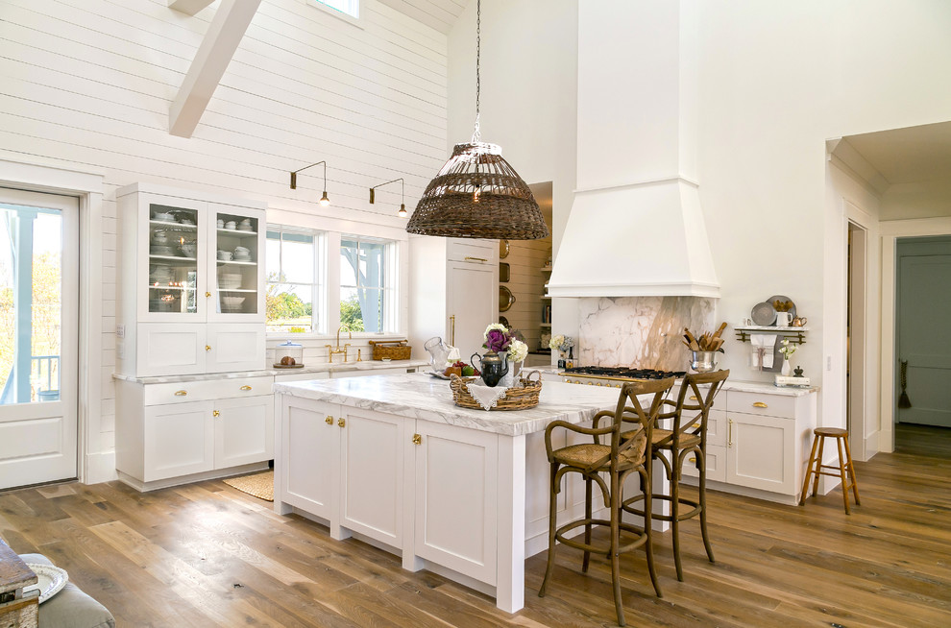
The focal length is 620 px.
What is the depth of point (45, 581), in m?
1.796
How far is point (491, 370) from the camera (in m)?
3.195
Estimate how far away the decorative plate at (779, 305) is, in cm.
513.7
